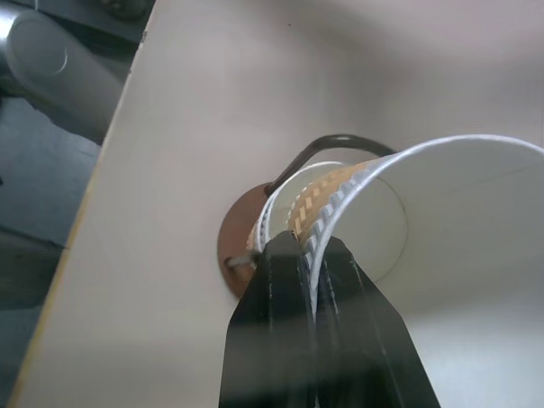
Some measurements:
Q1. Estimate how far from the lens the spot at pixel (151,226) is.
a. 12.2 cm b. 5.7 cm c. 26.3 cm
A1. c

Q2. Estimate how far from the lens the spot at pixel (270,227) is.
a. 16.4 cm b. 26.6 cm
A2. a

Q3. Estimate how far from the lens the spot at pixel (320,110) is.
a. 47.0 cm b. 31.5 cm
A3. b

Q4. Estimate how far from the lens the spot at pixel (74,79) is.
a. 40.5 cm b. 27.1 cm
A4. a

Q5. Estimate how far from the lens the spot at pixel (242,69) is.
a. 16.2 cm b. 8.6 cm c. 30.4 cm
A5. c

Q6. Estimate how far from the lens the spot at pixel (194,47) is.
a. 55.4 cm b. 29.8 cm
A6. b

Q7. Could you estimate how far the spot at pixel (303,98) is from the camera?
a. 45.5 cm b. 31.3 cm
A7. b

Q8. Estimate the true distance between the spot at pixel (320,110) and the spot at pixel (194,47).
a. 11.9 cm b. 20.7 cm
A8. a

